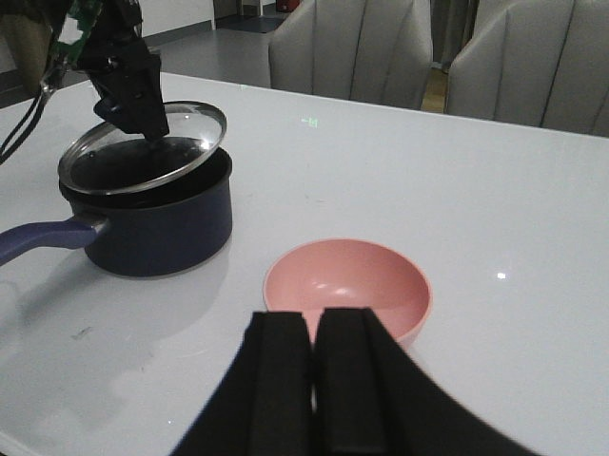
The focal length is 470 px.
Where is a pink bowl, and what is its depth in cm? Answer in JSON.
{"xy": [328, 273], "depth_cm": 43.8}
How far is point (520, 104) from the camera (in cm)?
120.0
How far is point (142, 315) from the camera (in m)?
0.43
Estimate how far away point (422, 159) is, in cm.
71.2
